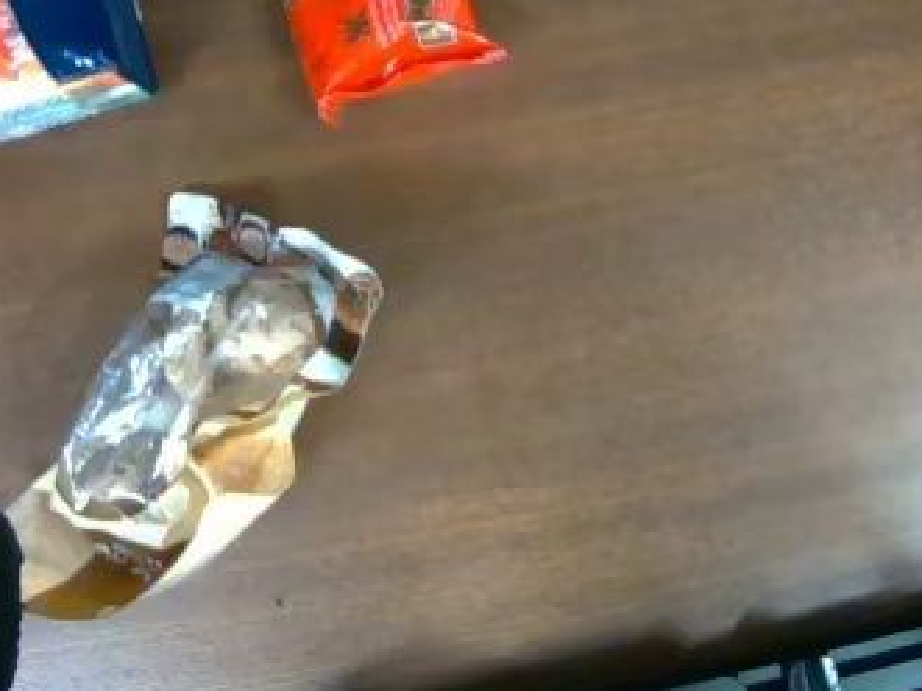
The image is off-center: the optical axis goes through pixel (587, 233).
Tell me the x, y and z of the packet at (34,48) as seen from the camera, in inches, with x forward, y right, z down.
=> (14.1, -8.6, -2.9)
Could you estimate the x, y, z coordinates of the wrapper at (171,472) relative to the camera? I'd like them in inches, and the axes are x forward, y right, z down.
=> (14.1, -6.5, 3.7)
